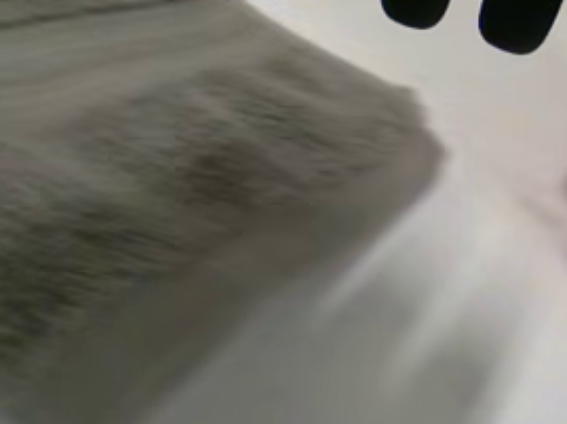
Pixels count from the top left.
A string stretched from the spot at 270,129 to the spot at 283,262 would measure 2.4 inches.
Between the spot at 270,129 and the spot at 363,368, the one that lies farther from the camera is the spot at 270,129.
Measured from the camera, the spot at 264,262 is 8.2 inches away.
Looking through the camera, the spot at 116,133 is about 8.7 inches away.
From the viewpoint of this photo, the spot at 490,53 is 16.1 inches away.
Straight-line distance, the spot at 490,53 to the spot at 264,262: 9.7 inches.
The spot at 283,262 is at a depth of 8.3 inches.
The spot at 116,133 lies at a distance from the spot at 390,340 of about 3.5 inches.
